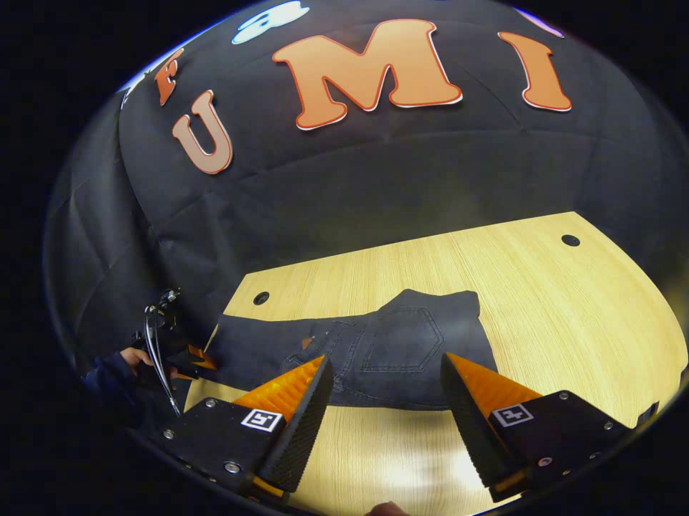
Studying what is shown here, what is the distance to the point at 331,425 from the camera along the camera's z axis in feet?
0.898

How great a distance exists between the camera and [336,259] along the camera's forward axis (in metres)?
0.651

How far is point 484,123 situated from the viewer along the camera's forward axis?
0.331 meters

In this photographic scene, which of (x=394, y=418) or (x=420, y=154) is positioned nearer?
(x=394, y=418)

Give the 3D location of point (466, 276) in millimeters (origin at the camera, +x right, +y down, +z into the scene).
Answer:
(249, 42, 419)

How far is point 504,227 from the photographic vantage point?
48.5cm

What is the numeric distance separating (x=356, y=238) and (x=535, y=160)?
52.7 centimetres

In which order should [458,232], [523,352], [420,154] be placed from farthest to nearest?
[458,232], [420,154], [523,352]

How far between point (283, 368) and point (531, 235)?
2.159 feet

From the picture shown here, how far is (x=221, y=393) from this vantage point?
0.382m

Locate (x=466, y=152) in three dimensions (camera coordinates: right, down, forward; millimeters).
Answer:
(252, -264, 392)

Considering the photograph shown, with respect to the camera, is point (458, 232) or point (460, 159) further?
point (458, 232)

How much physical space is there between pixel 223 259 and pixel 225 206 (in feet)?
0.854

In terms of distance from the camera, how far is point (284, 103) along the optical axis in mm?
374

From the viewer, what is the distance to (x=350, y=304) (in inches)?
19.09

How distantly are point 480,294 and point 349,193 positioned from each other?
0.383m

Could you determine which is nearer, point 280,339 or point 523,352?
point 523,352

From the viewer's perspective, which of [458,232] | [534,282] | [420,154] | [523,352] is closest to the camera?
[523,352]

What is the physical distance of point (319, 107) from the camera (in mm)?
375

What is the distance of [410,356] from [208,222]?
2.429ft

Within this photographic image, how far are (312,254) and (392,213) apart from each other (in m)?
0.278

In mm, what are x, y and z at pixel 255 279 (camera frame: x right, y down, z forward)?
(-309, 82, 743)

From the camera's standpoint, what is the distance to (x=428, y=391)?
25.5cm
